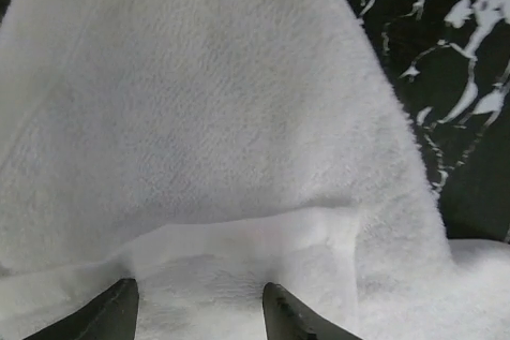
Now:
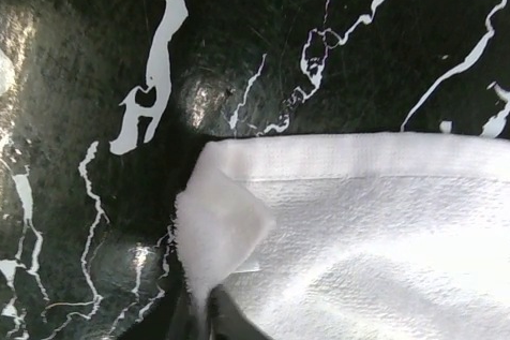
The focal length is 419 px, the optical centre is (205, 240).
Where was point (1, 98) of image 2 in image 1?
out of view
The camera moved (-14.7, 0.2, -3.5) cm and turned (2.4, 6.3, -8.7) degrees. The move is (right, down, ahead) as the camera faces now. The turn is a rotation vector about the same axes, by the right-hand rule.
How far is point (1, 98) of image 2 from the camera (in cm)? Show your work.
Same point in image 1: out of view, so can't triangulate
Depth ≈ 12.6 cm
